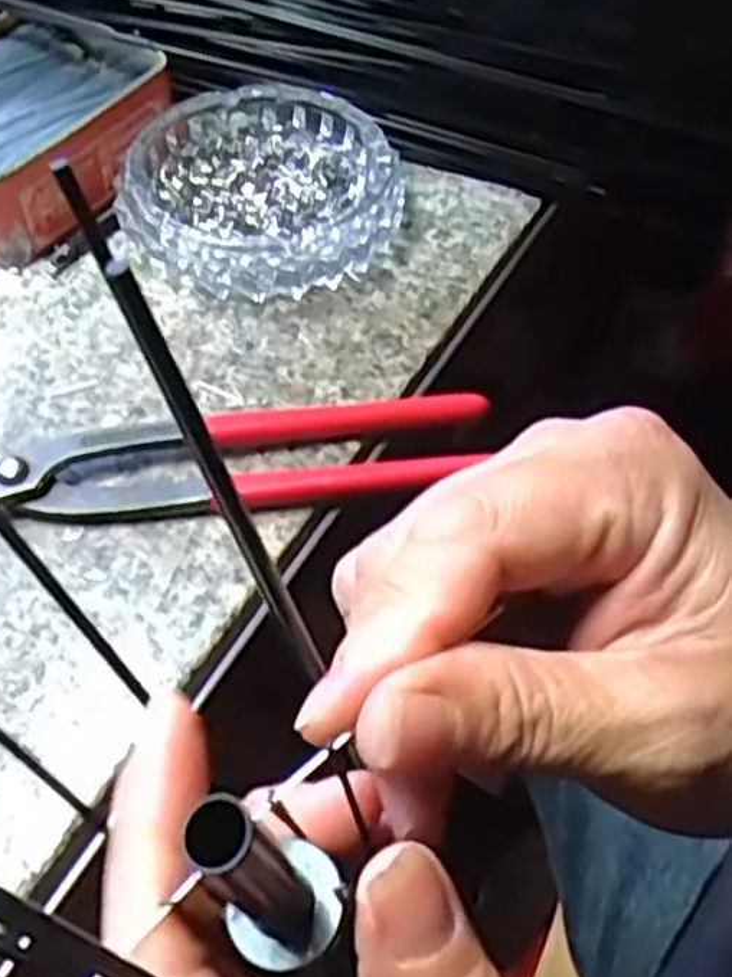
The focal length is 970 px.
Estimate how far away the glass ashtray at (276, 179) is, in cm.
42.9
